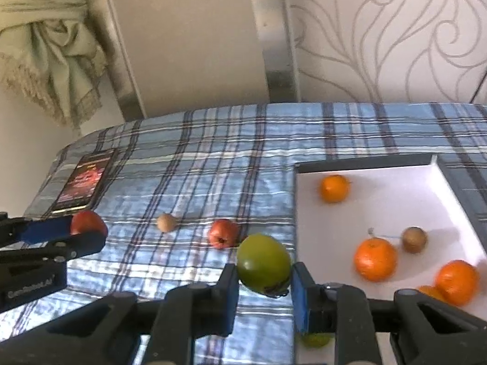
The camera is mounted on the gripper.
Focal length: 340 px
For this image, determine the depth of the round oranges located at (374, 259). (in cm) Tell me briefly.
It's roughly 28.1 cm from the lens.
What's nearer the camera in this picture, the small tan round fruit located at (166, 222) or the smooth round green fruit located at (264, 263)? Tell me briefly.
The smooth round green fruit is the nearer one.
the lit black smartphone located at (85, 183) vs the small brown fruit located at (414, 240), which is further away
Tell me briefly.
Looks like the lit black smartphone.
Before I pick it up, is the small red fruit located at (223, 233) wider than 7 cm? Yes or no?
no
Let me know the depth of the small red fruit located at (223, 233). (in cm) Tell me briefly.
The camera is 35.5 cm from the small red fruit located at (223, 233).
